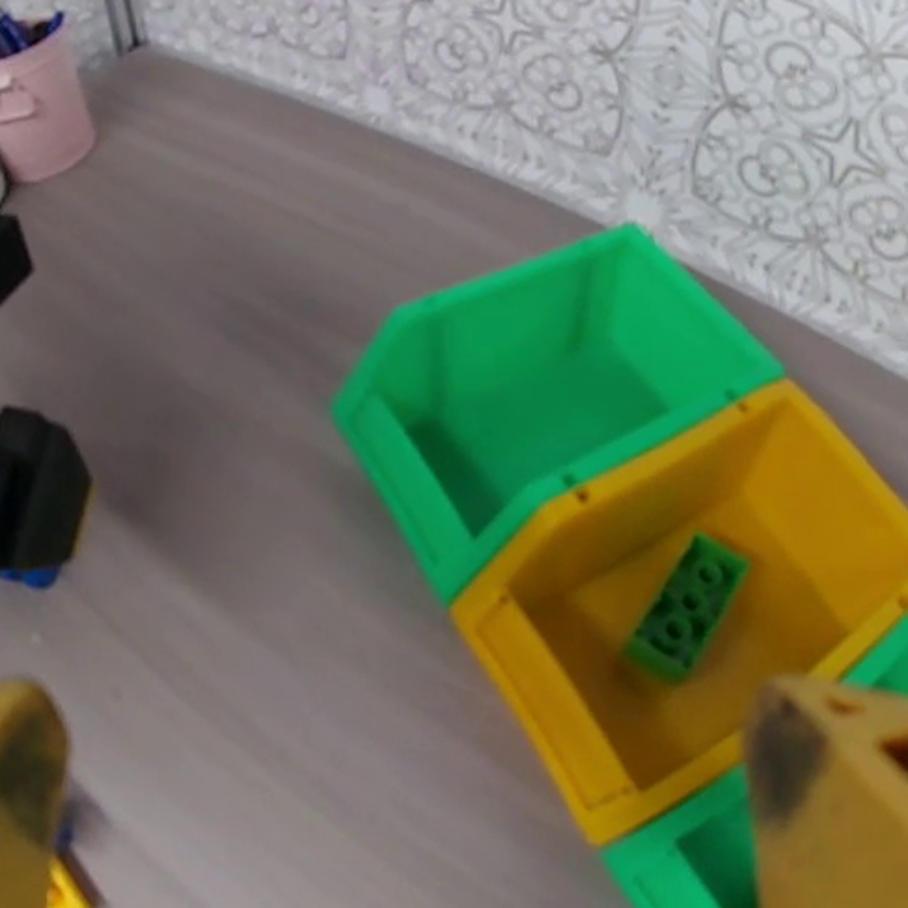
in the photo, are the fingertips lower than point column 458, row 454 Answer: yes
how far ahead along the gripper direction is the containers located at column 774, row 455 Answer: 22.2 cm
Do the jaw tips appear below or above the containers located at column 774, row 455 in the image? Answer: below
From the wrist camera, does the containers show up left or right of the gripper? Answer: right
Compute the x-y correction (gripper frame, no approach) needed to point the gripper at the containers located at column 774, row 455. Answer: 17.1 cm right; 11.3 cm down
